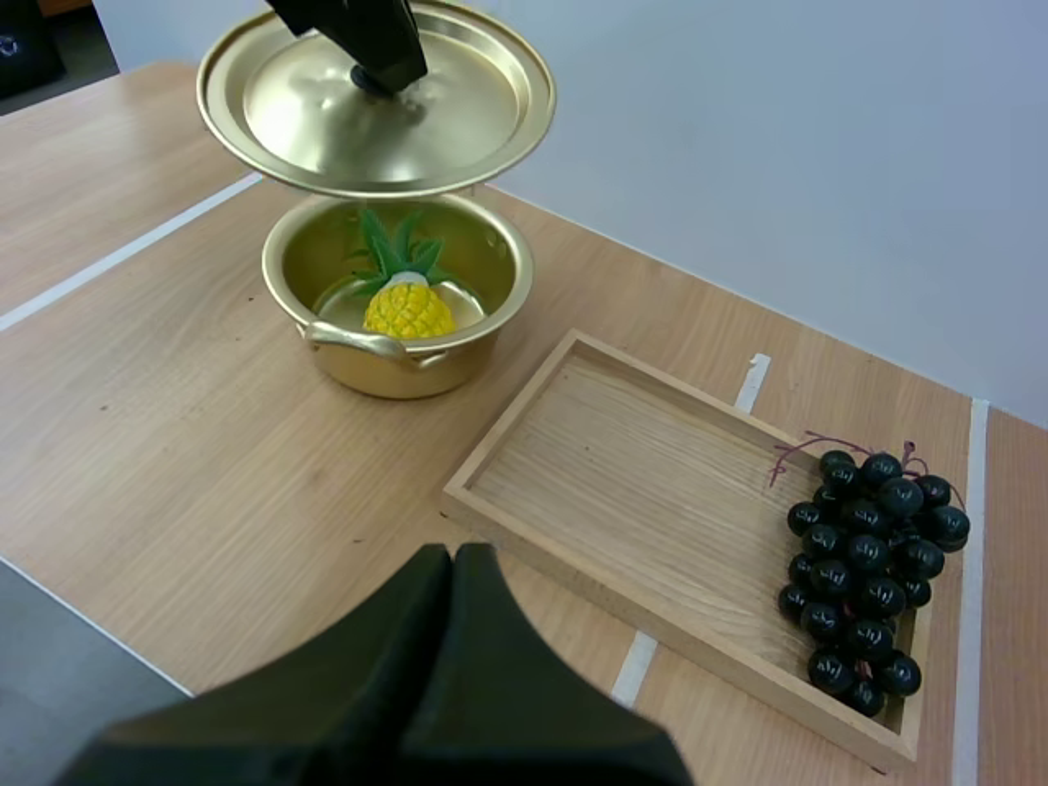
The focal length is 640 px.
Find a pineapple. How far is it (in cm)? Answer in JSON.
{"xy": [405, 310], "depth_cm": 38.7}
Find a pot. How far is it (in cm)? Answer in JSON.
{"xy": [311, 262], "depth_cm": 42.7}
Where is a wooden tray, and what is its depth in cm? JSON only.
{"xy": [616, 475], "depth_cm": 38.8}
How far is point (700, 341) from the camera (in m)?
0.49
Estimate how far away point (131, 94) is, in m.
0.60
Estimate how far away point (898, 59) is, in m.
0.38
